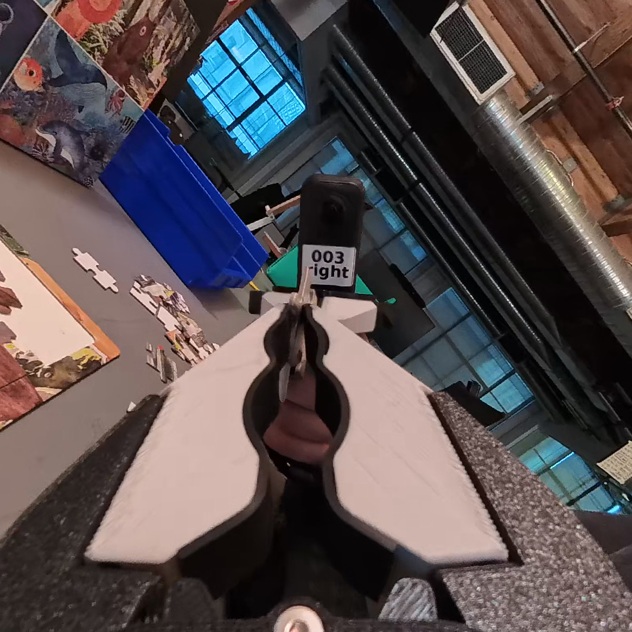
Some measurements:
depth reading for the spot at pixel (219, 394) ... 93 millimeters
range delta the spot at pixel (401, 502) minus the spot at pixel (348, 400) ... -23 millimeters
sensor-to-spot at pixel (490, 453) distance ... 80 millimeters
